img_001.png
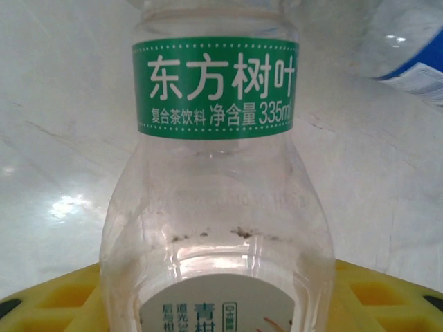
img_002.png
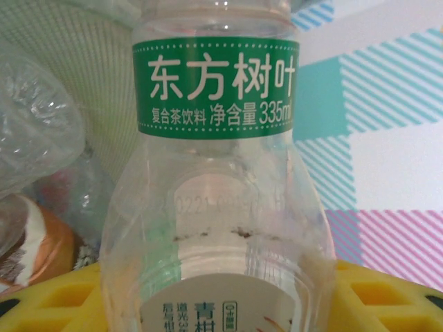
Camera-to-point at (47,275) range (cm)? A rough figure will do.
17 centimeters
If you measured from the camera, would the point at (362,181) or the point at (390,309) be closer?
the point at (390,309)
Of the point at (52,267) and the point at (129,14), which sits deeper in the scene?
the point at (52,267)
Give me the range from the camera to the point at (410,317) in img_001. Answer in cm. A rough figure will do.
6 centimeters
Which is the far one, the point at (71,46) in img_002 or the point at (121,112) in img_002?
the point at (121,112) in img_002
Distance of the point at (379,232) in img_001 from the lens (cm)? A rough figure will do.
19 centimeters
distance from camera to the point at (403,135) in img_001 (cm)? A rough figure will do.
17 centimeters
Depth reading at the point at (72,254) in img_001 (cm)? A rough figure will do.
16 centimeters
